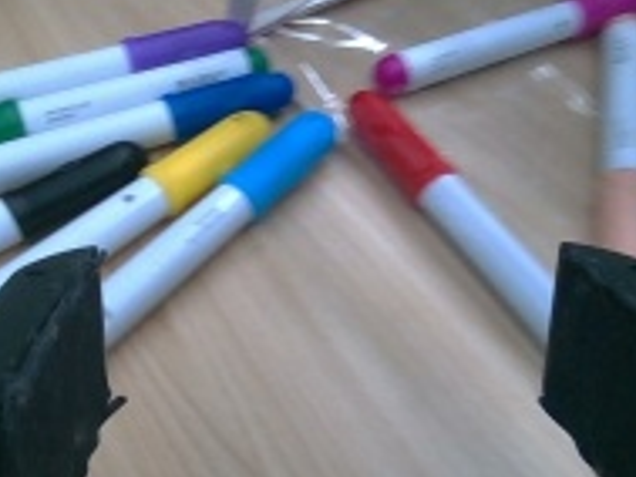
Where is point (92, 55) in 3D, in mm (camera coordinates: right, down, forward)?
(-79, -64, 251)

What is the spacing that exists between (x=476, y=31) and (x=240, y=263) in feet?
0.438

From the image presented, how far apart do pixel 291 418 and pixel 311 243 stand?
0.059 meters

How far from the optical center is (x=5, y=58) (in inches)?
10.53

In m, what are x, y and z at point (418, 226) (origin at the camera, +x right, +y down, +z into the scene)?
(0.032, -0.004, 0.241)

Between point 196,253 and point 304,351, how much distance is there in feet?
0.137

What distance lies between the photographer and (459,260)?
0.235m

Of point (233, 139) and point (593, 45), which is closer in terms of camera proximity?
point (233, 139)

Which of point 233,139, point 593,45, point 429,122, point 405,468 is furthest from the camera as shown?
point 593,45

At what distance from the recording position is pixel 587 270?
3.66 inches

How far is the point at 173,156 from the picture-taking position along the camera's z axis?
22.7cm

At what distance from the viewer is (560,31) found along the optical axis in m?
0.295

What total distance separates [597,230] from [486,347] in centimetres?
6.0

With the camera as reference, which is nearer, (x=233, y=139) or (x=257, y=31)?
(x=233, y=139)

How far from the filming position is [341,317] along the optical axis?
0.715 ft

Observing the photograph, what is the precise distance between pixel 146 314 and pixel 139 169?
0.051m

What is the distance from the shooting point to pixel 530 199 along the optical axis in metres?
0.253

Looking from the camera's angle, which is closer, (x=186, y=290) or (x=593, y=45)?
(x=186, y=290)

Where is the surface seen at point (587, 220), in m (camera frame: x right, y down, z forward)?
(0.089, -0.006, 0.251)

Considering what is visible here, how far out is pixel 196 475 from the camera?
0.607ft

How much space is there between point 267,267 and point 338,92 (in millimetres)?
83

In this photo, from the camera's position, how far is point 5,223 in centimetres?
20.7

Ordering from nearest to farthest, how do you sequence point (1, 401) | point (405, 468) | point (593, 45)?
point (1, 401)
point (405, 468)
point (593, 45)
